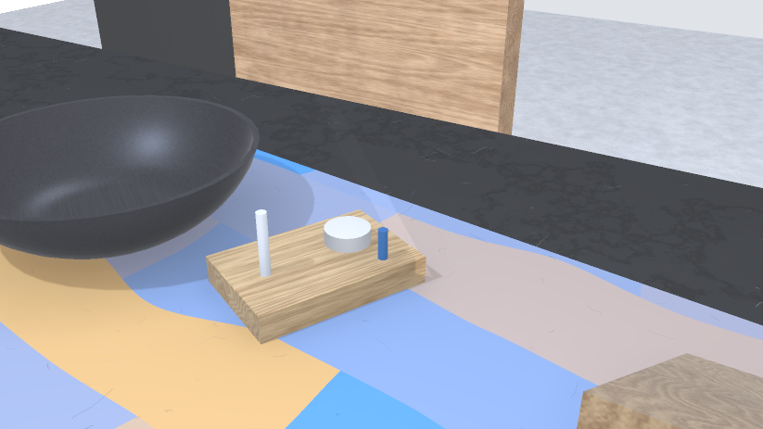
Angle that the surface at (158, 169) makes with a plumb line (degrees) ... 57°
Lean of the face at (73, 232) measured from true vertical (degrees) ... 24°
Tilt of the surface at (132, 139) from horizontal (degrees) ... 49°
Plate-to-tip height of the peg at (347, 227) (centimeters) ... 0.7 cm
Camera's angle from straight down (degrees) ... 62°
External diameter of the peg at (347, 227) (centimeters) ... 2.0 cm
